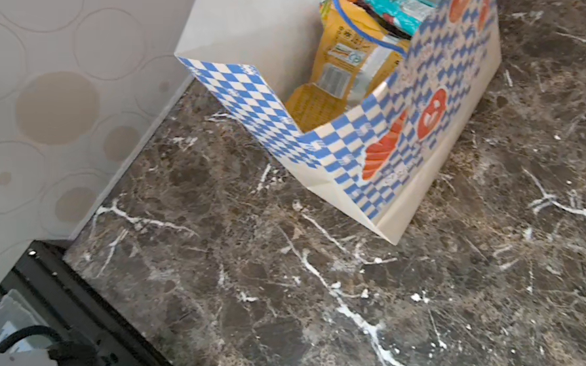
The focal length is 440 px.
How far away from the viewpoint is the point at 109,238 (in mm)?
750

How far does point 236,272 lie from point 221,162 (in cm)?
16.2

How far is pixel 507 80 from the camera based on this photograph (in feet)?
1.76

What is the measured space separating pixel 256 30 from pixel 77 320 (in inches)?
18.42

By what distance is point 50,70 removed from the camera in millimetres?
715

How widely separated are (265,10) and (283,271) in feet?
0.98

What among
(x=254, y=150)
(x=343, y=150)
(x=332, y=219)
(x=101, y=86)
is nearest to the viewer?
(x=343, y=150)

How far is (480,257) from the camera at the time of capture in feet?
1.57

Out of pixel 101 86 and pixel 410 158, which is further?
pixel 101 86

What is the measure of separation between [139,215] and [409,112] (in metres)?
0.50

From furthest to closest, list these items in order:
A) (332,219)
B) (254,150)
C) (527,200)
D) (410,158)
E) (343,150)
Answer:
(254,150), (332,219), (527,200), (410,158), (343,150)

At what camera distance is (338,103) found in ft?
1.56

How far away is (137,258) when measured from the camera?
0.71 meters

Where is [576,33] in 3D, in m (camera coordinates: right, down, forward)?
(0.379, -0.188, 0.510)

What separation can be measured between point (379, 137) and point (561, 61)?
0.35 meters

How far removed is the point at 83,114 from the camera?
774 millimetres

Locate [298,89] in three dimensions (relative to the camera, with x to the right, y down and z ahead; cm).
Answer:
(1.0, -9.8, 49.9)

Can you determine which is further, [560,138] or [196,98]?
[196,98]

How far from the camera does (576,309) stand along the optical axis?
415mm

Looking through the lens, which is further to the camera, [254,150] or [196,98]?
[196,98]

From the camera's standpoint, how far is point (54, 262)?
78.0cm

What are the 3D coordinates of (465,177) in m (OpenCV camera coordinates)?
(0.215, -0.006, 0.520)

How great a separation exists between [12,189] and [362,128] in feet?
2.02
